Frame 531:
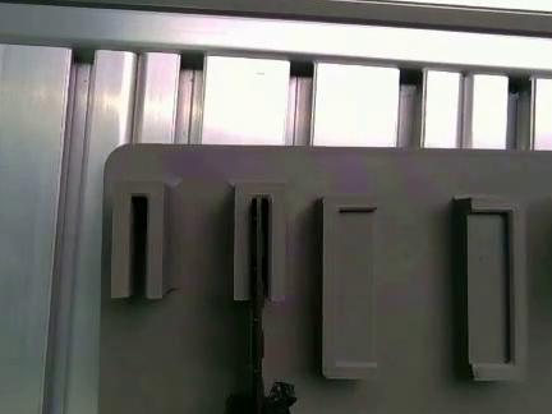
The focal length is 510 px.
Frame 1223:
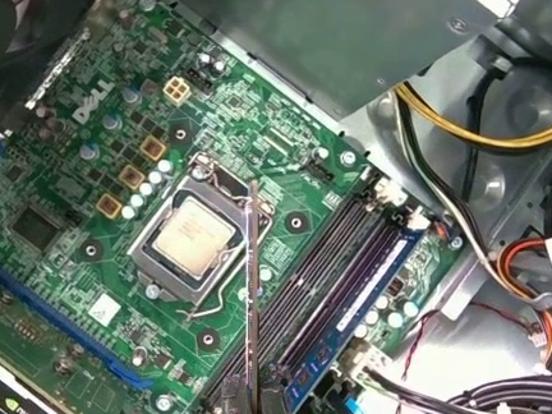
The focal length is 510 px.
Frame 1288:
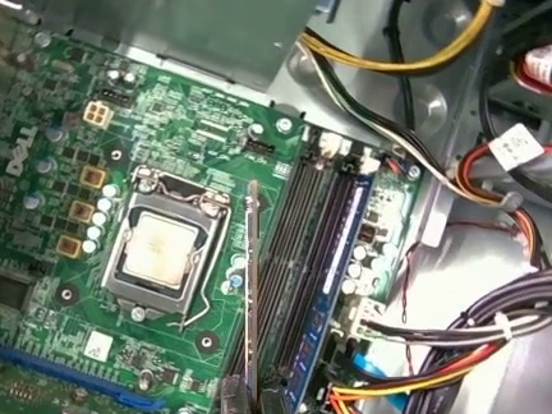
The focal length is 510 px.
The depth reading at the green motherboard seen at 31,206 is 23.9 cm.
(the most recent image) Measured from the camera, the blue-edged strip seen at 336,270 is 24.3 cm away.
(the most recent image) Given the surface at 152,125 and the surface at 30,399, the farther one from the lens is the surface at 152,125.
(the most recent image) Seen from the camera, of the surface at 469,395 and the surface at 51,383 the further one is the surface at 469,395.
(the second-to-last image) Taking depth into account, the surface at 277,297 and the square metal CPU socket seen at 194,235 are 5.2 cm apart.
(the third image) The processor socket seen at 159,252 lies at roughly 25.0 cm from the camera.
